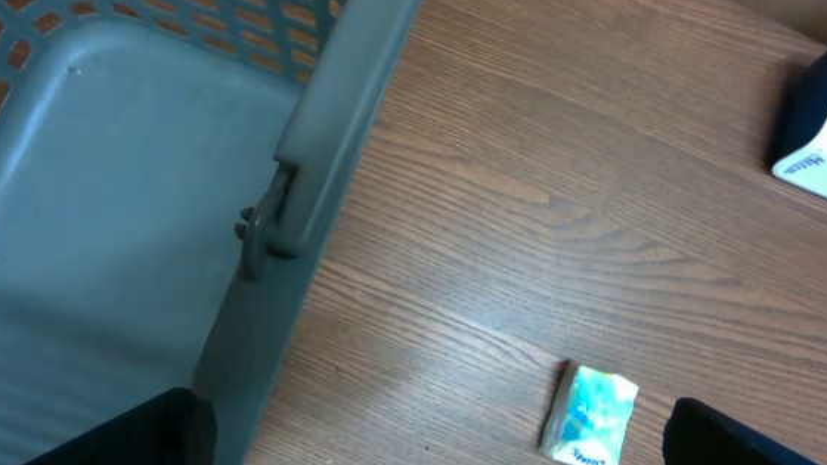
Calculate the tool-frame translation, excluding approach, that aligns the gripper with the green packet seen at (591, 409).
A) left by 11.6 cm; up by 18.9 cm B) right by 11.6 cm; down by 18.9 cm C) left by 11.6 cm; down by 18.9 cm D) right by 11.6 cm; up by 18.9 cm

B

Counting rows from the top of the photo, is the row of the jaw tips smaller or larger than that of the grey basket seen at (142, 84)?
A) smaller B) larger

B

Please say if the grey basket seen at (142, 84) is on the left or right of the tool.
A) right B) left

B

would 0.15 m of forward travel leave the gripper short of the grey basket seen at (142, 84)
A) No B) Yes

B

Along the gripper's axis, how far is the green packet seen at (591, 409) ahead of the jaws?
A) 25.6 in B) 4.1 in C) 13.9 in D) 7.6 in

D

